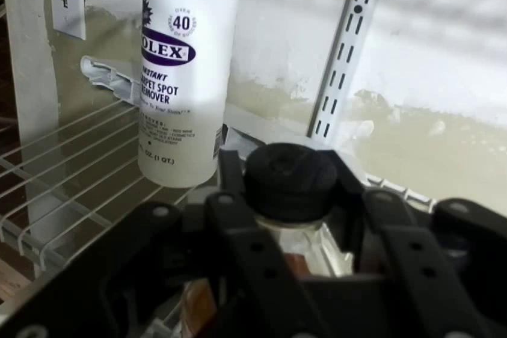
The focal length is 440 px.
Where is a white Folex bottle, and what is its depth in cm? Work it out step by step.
Location: (189, 67)
Edges: (141, 44), (232, 48)
Span in the image = √((232 - 141)² + (48 - 44)²) = 91 px
Physical span ≈ 7.5 cm
Distance from the camera = focal length · physical span / span in the image = 440 · 7.5 / 91 = 36.3 cm
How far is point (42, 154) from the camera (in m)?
0.86
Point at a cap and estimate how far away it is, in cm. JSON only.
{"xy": [291, 187], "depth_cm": 14.2}
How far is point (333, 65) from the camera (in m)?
0.49
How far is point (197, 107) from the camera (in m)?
0.38
